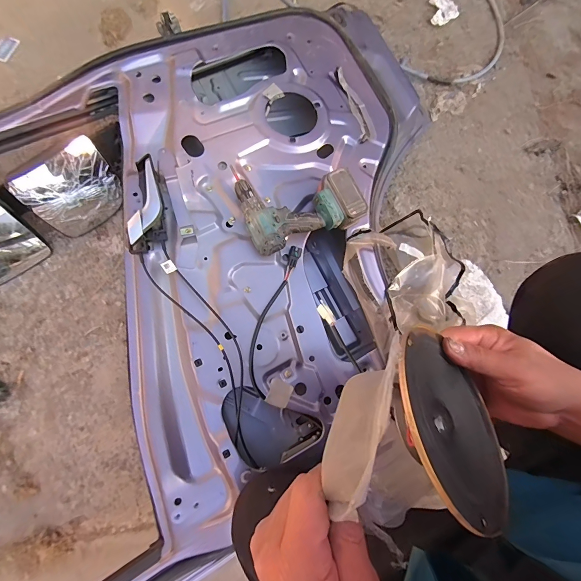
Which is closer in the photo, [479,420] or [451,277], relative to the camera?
[479,420]

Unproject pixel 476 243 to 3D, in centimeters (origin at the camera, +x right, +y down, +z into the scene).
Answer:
(49.1, -12.3, 86.1)

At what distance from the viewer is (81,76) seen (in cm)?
72.9

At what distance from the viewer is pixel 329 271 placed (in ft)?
2.613

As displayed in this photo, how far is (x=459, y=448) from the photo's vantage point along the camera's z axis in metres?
0.259

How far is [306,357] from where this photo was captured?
657mm

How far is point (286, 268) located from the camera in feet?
2.241

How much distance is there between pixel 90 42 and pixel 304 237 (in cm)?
97.2

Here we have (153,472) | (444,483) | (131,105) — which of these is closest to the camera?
(444,483)

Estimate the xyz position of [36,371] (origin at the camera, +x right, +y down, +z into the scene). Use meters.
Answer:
(-0.608, 0.194, 0.779)

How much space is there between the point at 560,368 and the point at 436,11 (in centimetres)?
122.2

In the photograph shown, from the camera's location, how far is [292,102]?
0.781 metres

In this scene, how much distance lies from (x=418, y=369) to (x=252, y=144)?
0.623 m

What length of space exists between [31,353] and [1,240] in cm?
66.0

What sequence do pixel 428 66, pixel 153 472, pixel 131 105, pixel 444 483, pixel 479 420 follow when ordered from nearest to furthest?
pixel 444 483 < pixel 479 420 < pixel 153 472 < pixel 131 105 < pixel 428 66

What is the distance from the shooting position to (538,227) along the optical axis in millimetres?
864

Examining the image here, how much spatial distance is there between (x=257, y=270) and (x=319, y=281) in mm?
173

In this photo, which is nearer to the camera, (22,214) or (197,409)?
(197,409)

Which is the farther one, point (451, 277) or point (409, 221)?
point (409, 221)

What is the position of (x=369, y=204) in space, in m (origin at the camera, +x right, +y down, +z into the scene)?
(0.187, -0.203, 0.772)

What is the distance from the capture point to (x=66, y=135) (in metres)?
0.912

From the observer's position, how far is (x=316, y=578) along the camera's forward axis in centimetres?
20.4

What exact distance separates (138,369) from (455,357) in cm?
55.6
